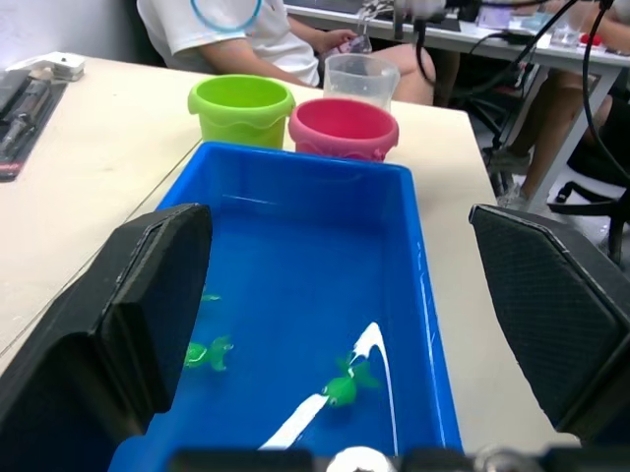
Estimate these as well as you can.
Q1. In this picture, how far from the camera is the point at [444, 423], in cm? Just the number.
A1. 16.6

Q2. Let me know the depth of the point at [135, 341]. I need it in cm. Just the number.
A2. 6.0

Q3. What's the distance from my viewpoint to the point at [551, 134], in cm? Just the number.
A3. 123.6

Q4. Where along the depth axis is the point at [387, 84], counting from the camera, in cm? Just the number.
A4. 48.6

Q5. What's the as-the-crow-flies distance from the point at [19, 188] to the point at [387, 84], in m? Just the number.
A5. 0.436

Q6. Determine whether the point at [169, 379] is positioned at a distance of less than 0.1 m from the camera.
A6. Yes

